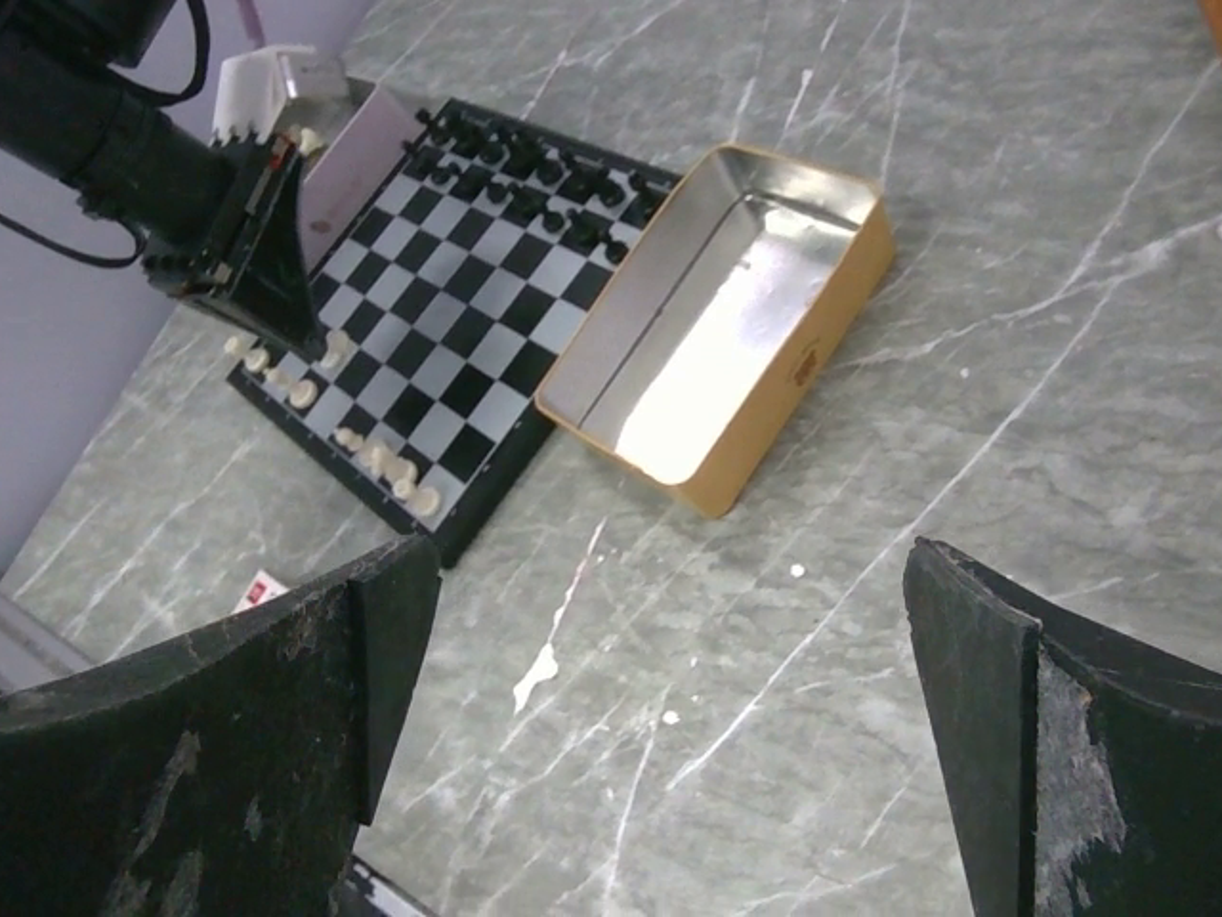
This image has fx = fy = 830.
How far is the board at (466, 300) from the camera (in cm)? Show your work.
Actual span ≈ 27.9 cm
Edge pixels: (336, 476), (584, 143)
Span in pixels = √((584 − 336)² + (476 − 143)²) = 415 px
Distance = focal length × actual span / span in pixels = 830 × 27.9 / 415 = 55.8 cm
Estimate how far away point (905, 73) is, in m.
0.51
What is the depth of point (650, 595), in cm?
43.4
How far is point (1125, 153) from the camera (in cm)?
43.4
